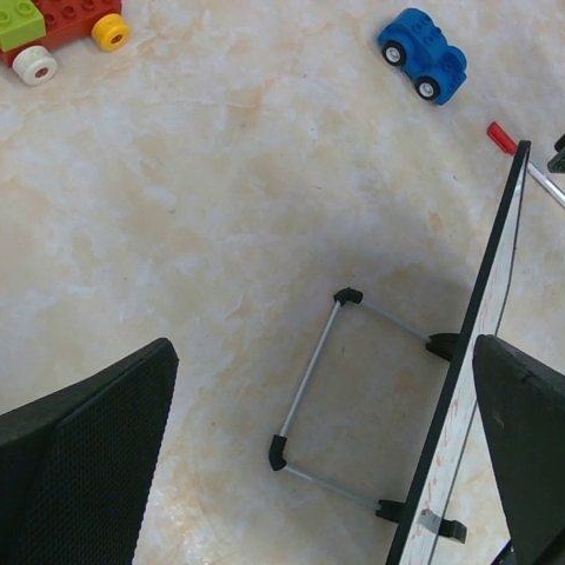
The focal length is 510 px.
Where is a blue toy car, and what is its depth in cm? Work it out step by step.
Location: (414, 50)
Edges: (406, 73), (444, 37)
Size in the image = sqrt((444 - 406)^2 + (73 - 37)^2) = 52 px
Physical size ≈ 5.1 cm
Distance from the camera = focal length * physical size / size in the image = 510 * 5.1 / 52 = 50.0 cm
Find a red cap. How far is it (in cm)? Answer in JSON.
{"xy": [494, 130], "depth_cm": 55.3}
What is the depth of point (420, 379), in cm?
45.4
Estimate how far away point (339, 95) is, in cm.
48.5
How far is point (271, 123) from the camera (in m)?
0.448
